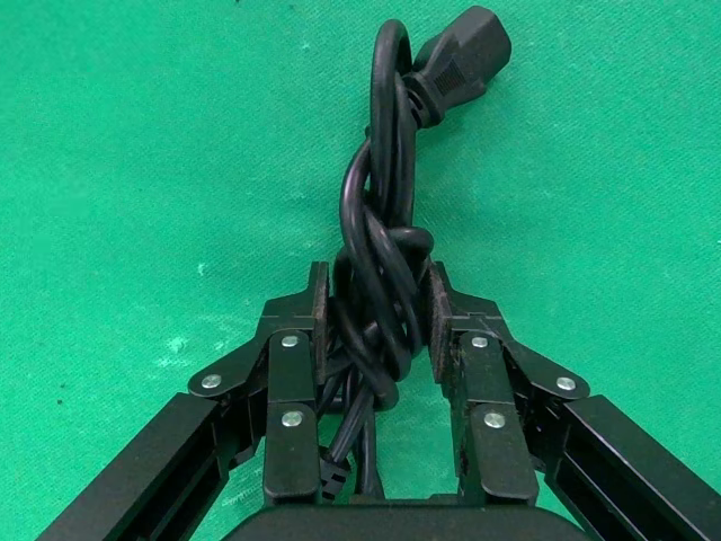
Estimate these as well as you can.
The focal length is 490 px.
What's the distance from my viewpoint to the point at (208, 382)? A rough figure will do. 110 mm
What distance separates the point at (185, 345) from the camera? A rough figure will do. 181 mm
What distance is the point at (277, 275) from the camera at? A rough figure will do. 178 mm
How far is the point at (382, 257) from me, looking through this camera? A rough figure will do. 147 mm
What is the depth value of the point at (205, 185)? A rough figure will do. 173 mm
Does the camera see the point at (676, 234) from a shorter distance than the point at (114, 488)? no
